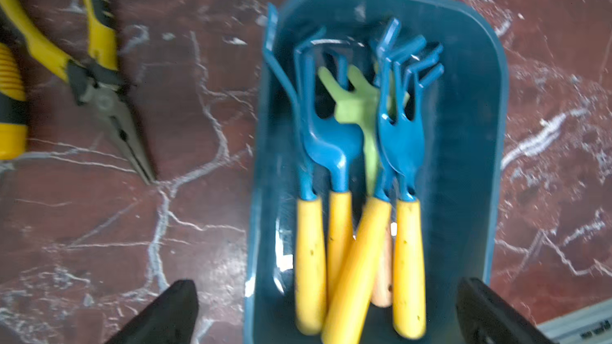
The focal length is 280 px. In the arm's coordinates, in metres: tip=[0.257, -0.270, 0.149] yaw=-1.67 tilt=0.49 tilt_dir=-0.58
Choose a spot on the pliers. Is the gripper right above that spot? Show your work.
Pliers: at (98, 85)
Spot straight below the gripper: (287, 195)
Offset right in the picture ≈ -0.129 m
Offset up in the picture ≈ 0.080 m
Picture right, in the arm's axes = (cos(yaw), sin(yaw)) = (cos(-1.67), sin(-1.67)) = (-0.099, -0.995)
Picture up, in the arm's axes = (-sin(yaw), cos(yaw)) = (0.995, -0.099)
Move = offset right × picture right + offset up × picture up = -0.129 × (-0.099, -0.995) + 0.080 × (0.995, -0.099) = (0.092, 0.120) m
Target = tip + move = (0.257, -0.270) + (0.092, 0.120) = (0.349, -0.150) m
Length of the move = √(0.092² + 0.120²) = 0.151 m
Lined up (within 0.02 m)? 0.151 ≥ 0.02, so no
